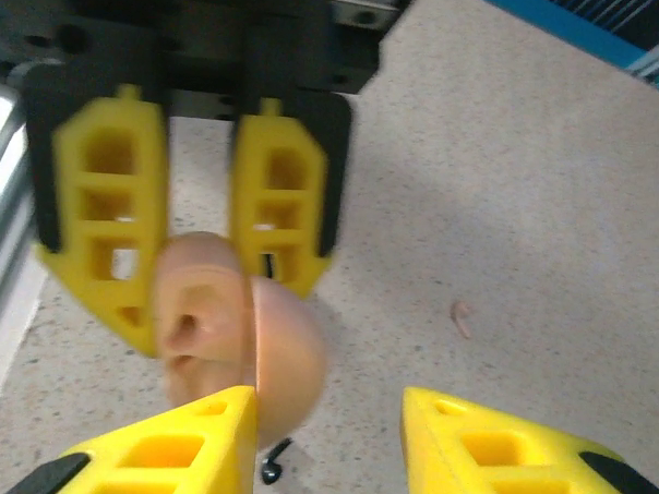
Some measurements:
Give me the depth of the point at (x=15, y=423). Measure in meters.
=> 0.245
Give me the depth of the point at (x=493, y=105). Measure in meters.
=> 0.492
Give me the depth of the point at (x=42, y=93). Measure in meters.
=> 0.083
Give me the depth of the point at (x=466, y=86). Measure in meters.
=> 0.484
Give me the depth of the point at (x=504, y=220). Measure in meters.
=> 0.440
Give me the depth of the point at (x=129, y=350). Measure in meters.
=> 0.279
